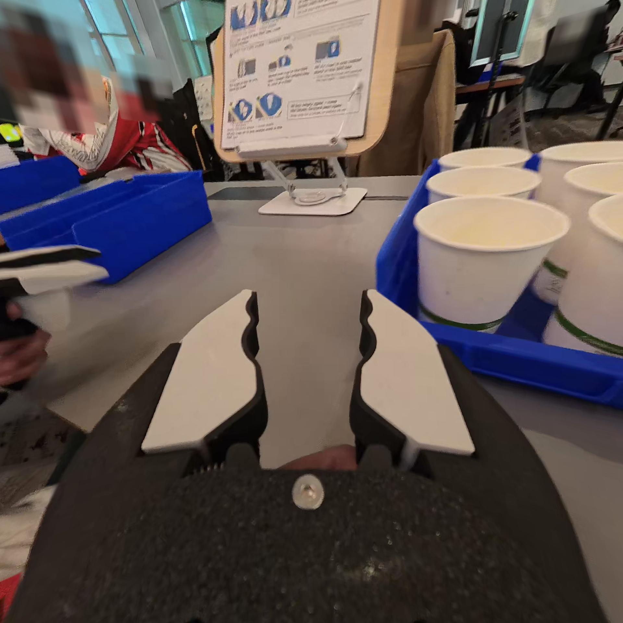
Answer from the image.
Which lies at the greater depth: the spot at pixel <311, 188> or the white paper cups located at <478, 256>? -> the spot at pixel <311, 188>
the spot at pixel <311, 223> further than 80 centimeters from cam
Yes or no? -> no
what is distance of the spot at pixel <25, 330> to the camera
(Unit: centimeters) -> 23 centimeters
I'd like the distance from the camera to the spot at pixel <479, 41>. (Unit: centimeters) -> 129 centimeters
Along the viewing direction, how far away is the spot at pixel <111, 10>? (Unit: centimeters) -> 431 centimeters
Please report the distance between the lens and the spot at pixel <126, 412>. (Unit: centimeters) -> 7 centimeters
